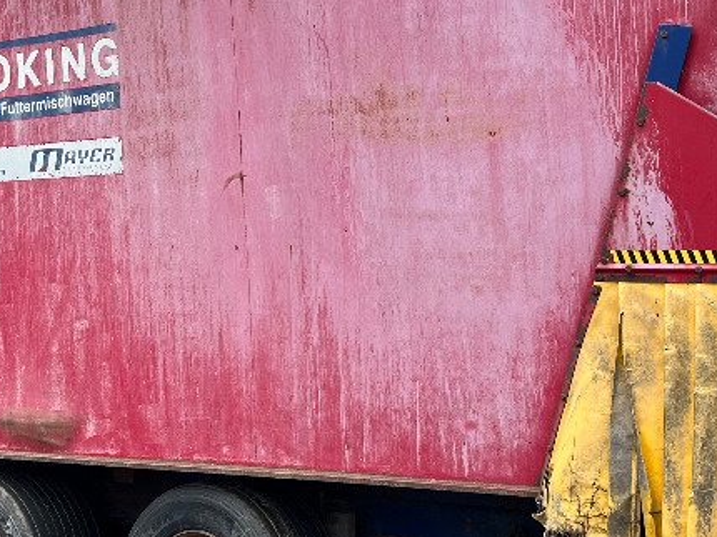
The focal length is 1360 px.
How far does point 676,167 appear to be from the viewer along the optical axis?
4.27m

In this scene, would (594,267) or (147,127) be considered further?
(147,127)

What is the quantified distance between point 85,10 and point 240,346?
1640 mm

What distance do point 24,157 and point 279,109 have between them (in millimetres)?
1454

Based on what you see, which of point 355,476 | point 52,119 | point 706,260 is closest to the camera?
point 706,260

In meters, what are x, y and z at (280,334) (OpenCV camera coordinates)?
(-0.30, 0.25, 5.27)

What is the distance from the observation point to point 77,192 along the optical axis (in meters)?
5.91

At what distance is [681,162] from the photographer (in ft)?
13.9

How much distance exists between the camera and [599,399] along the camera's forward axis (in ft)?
14.2

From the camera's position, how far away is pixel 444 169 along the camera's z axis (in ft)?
15.9

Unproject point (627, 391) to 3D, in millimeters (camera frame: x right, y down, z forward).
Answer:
(849, 385, 4292)

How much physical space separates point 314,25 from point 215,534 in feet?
6.76

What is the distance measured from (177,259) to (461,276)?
1355 millimetres

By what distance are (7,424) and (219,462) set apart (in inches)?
48.1

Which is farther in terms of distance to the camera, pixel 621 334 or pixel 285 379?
pixel 285 379

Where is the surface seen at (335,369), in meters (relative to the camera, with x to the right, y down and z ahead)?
(-0.08, 0.38, 5.12)

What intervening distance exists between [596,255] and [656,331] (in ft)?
1.15

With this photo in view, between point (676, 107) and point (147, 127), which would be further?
point (147, 127)

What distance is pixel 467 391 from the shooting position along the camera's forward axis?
4783mm

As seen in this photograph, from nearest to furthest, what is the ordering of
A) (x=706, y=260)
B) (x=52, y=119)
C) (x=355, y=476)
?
1. (x=706, y=260)
2. (x=355, y=476)
3. (x=52, y=119)

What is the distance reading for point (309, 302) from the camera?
204 inches

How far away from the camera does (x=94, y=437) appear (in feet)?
19.2

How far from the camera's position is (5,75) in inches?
241
